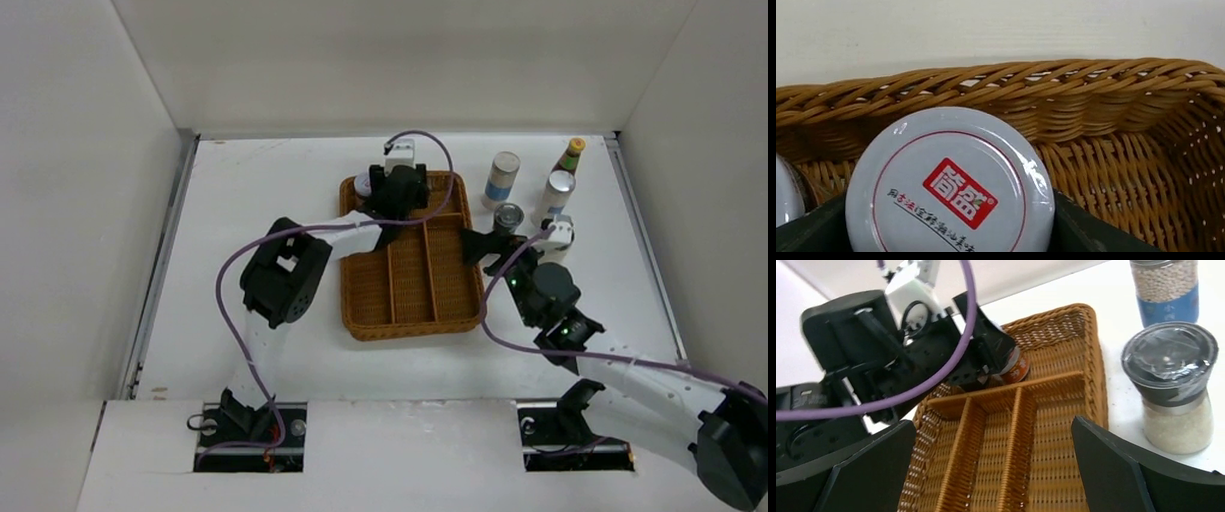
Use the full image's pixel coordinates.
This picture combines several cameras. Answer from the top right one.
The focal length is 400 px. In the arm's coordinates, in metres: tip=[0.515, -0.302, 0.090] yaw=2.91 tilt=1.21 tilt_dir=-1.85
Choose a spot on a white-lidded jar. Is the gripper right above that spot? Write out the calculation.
White-lidded jar: at (949, 208)
Going straight down, the gripper lands at: (950, 195)
Error right in the image ≈ -0.004 m
Error up in the image ≈ -0.010 m
Image right, in the arm's axes = (cos(yaw), sin(yaw)) = (cos(2.91), sin(2.91)) = (-0.973, 0.230)
Image up, in the arm's axes = (-sin(yaw), cos(yaw)) = (-0.230, -0.973)
Move = error right × image right + error up × image up = -0.004 × (-0.973, 0.230) + (-0.010) × (-0.230, -0.973) = (0.006, 0.009) m
Target = tip + move = (0.515, -0.302) + (0.006, 0.009) = (0.521, -0.293) m
Distance to move = √(0.006² + 0.009²) = 0.011 m
Lined up (within 0.02 m)? 0.011 < 0.02, so yes
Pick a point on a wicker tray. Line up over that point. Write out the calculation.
Wicker tray: at (1154, 116)
Going straight down, the gripper lands at: (950, 195)
Error right in the image ≈ 0.109 m
Error up in the image ≈ 0.051 m
Image right, in the arm's axes = (cos(yaw), sin(yaw)) = (cos(2.91), sin(2.91)) = (-0.973, 0.230)
Image up, in the arm's axes = (-sin(yaw), cos(yaw)) = (-0.230, -0.973)
Move = error right × image right + error up × image up = 0.109 × (-0.973, 0.230) + 0.051 × (-0.230, -0.973) = (-0.118, -0.025) m
Target = tip + move = (0.515, -0.302) + (-0.118, -0.025) = (0.397, -0.327) m
Distance to move = √((-0.118)² + (-0.025)²) = 0.121 m
Lined up to begin with (within 0.02 m)? 0.121 ≥ 0.02, so no
